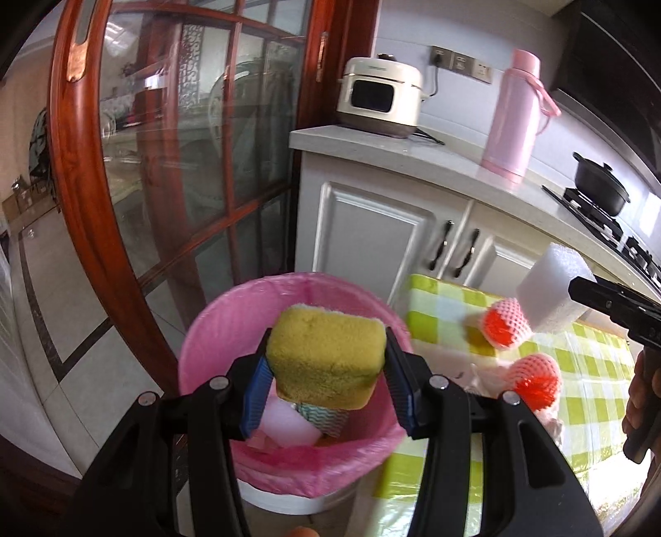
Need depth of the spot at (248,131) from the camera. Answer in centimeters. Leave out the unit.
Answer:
55.2
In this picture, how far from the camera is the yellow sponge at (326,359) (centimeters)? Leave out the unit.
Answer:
9.1
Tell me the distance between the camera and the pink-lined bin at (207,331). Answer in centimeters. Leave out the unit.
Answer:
25.5
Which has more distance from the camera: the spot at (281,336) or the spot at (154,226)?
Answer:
spot at (154,226)
